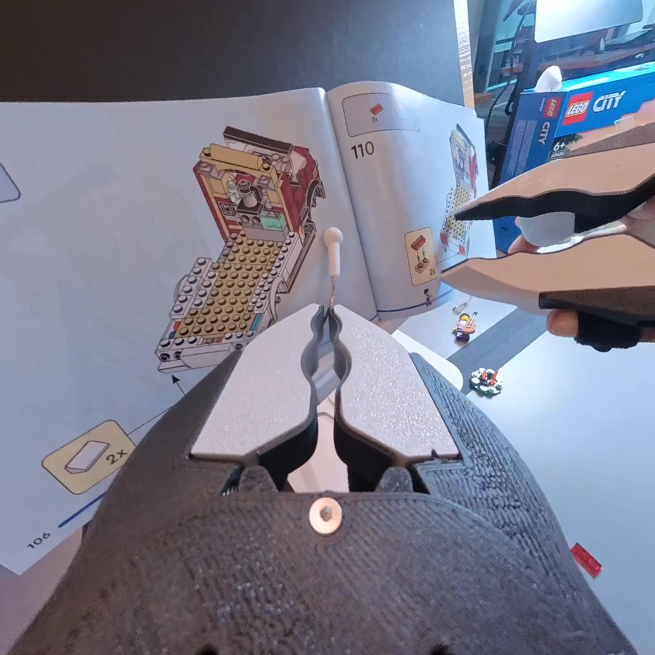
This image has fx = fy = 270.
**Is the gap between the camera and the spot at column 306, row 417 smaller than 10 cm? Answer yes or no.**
yes

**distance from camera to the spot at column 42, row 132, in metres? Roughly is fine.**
0.09 m

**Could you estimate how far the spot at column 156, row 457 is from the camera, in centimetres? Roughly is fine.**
6 cm

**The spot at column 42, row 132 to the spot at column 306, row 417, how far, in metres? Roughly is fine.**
0.12 m

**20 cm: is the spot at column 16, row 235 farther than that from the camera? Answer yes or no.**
no

